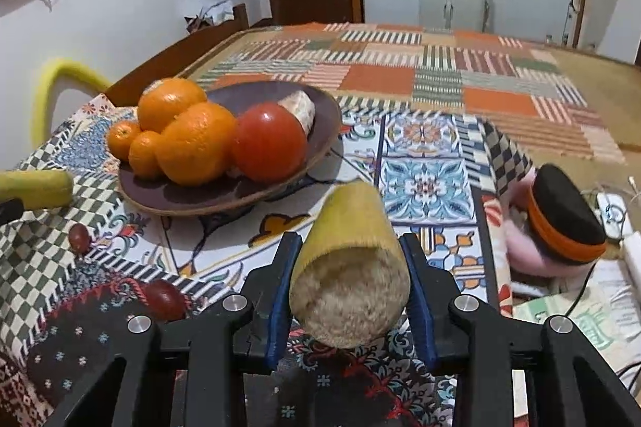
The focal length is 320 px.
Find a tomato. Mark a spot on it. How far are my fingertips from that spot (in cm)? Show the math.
Where the fingertips would meet: at (349, 254), depth ≈ 12.9 cm
Tomato: at (270, 140), depth ≈ 18.0 cm
Forward = object depth - fingertip depth = 18.0 - 12.9 = 5.1 cm
Right of the fingertips ≈ -4.4 cm
Down from the fingertips ≈ -5.1 cm
Total distance = √(forward² + right² + down²) = √(5.1² + (-4.4)² + (-5.1)²) = 8.4 cm
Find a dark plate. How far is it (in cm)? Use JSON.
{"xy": [160, 196], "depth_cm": 20.5}
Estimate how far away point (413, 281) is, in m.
0.089
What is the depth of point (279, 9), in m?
2.653
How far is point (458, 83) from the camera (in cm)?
77.3
